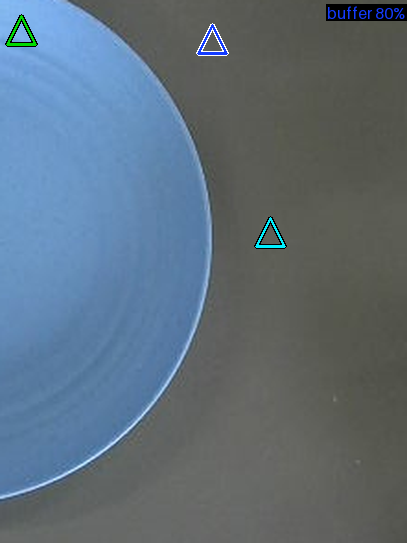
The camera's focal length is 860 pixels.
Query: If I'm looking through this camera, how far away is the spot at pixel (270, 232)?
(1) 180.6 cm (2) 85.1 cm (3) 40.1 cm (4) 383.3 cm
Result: (3)
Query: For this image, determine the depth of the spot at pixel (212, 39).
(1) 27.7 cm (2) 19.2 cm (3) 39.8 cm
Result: (3)
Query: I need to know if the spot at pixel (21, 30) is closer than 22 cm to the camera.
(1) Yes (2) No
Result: (2)
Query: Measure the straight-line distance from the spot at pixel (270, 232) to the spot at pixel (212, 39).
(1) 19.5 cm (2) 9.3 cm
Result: (2)
